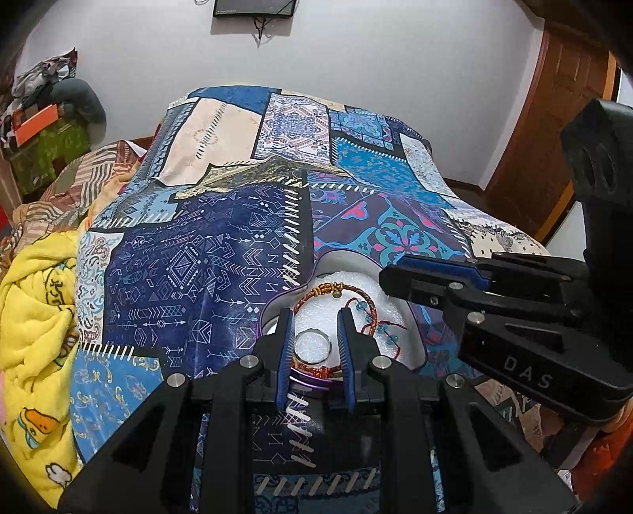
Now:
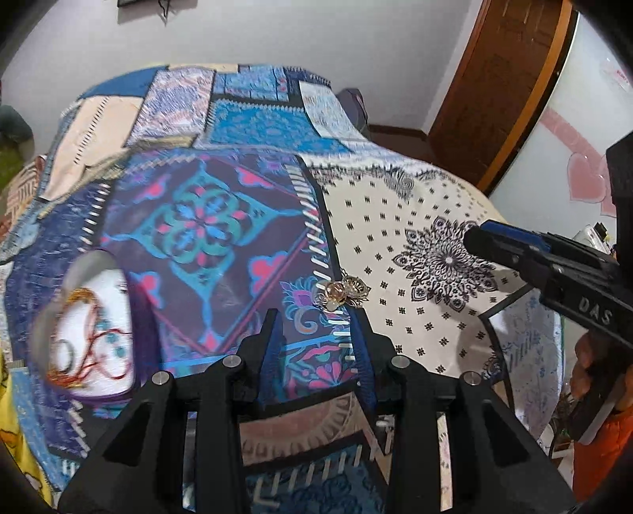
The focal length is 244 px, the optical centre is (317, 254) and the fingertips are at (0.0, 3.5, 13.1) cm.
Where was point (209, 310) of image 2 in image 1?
[427, 314]
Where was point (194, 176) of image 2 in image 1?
[388, 209]
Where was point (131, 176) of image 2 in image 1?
[321, 192]
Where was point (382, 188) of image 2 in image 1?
[496, 243]
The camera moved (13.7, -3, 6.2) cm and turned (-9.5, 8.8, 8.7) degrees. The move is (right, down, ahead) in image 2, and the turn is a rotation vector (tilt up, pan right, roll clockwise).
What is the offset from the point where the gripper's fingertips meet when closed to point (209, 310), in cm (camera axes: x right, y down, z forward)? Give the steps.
In image 1: (427, 314)
Lens distortion: too large to triangulate
Depth ~ 14.3 cm
Right of the camera ~ -7.0 cm
Down from the camera ~ 3.6 cm
Offset = (right, down, depth) - fingertips = (-7.0, 3.6, 14.3) - (0.0, 3.5, 13.1) = (-7.0, 0.1, 1.2) cm
If I closed now, would that point be between the fingertips? no
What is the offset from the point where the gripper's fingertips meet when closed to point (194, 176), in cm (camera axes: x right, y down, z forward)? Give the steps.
In image 1: (388, 209)
Lens distortion: too large to triangulate
Depth ~ 19.2 cm
Right of the camera ~ -11.2 cm
Down from the camera ~ -7.1 cm
Offset = (right, down, depth) - fingertips = (-11.2, -7.1, 19.2) - (0.0, 3.5, 13.1) = (-11.2, -10.6, 6.1) cm
If I closed now, would that point be between the fingertips? no
